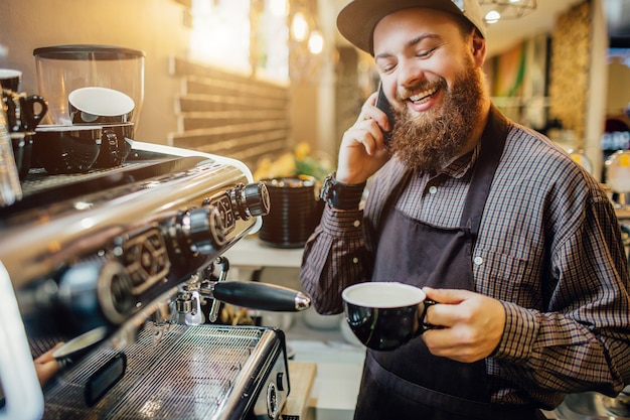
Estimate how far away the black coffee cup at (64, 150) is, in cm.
81.2
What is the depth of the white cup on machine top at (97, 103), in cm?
101.3
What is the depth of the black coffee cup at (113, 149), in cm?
87.8
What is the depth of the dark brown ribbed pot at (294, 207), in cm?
178.5
